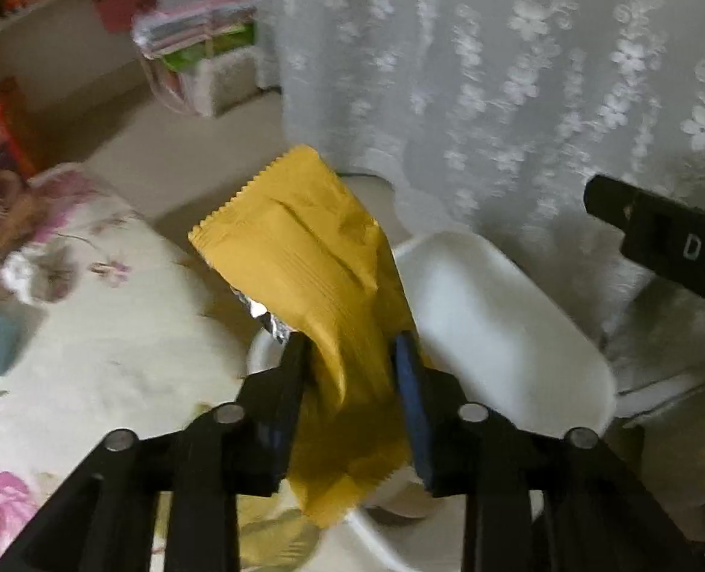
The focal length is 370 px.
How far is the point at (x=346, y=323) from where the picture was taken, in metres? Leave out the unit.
0.108
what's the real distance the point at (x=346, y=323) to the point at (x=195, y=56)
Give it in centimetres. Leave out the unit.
91.2
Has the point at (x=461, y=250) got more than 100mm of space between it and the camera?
yep
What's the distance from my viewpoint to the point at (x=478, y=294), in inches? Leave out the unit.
13.7
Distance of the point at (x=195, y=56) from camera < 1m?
yep
